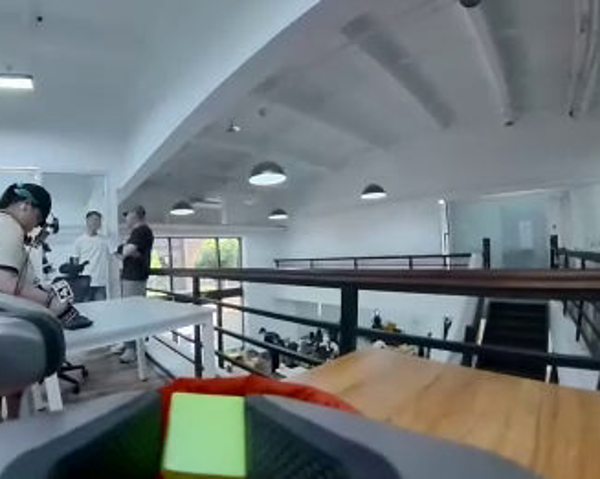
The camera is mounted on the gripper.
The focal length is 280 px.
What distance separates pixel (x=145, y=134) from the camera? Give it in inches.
Around 97.2in.
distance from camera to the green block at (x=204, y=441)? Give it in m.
Around 0.088m.
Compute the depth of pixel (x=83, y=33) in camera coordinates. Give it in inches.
Around 69.5in.
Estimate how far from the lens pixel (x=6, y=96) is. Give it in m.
Around 1.814m.
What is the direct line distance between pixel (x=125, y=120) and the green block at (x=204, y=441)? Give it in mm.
Around 3932mm.
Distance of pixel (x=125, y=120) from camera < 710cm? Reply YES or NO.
YES.
